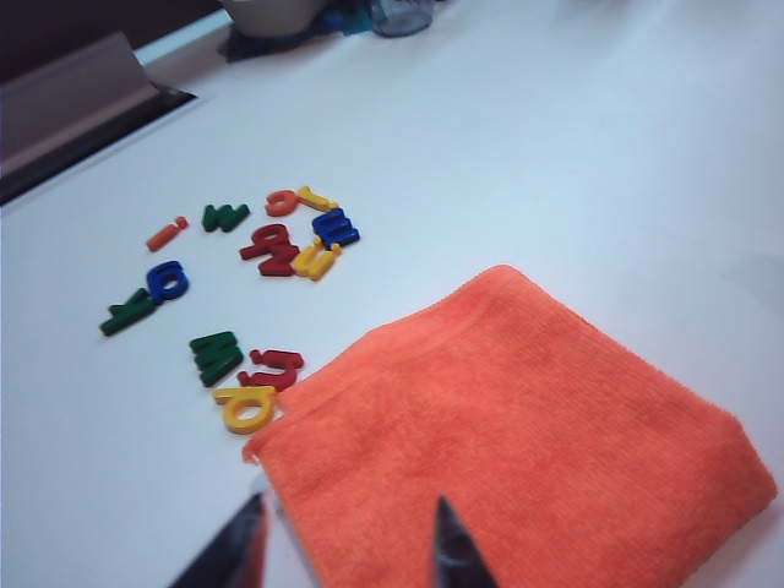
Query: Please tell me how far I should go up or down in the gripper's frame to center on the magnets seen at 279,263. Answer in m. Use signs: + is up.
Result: -0.066
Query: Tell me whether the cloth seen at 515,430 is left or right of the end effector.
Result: right
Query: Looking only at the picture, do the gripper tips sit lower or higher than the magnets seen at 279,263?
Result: lower
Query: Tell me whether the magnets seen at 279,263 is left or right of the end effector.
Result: left
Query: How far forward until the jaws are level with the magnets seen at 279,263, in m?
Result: 0.236
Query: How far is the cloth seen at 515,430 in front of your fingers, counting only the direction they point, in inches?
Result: 3.9
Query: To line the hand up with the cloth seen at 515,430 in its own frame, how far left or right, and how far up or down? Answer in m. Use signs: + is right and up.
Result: (0.052, -0.071)
